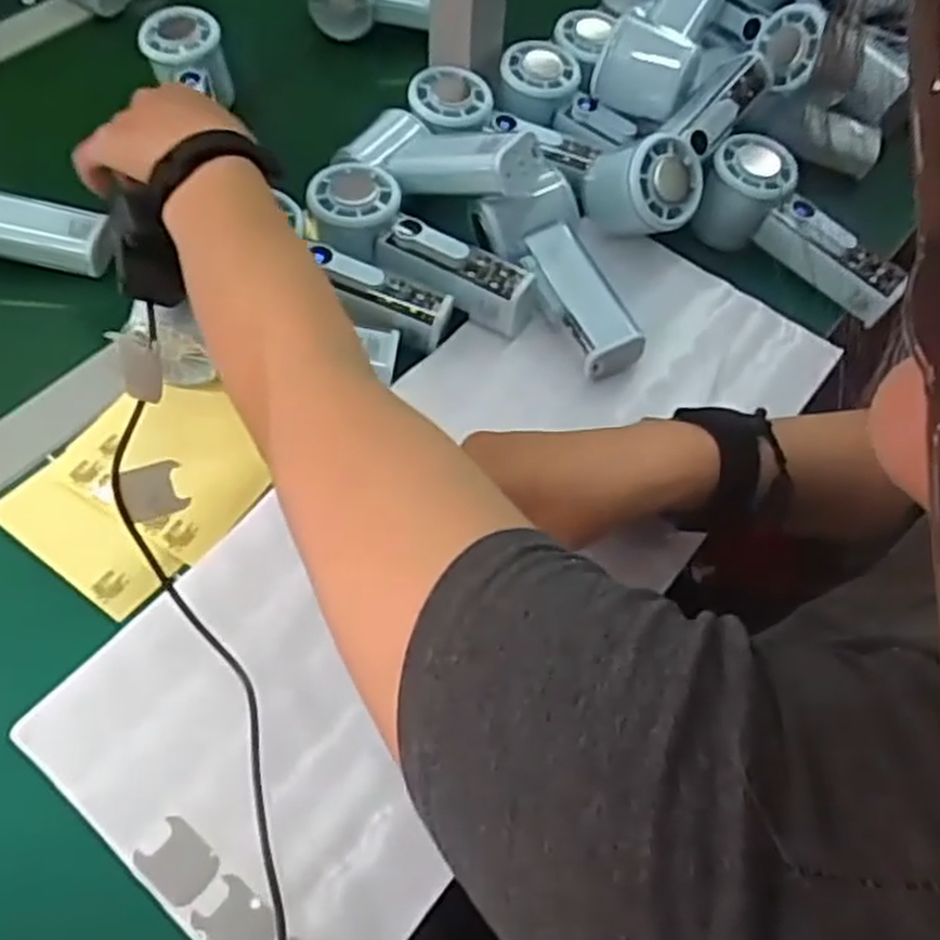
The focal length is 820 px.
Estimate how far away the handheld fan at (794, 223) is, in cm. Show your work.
Edges: (706, 176), (907, 280)
True span ~ 15.3 cm
Span in the image = sqrt((907 - 706)**2 + (280 - 176)**2) = 226 px
Depth = focal length * true span / span in the image = 820 * 15.3 / 226 = 55.5 cm
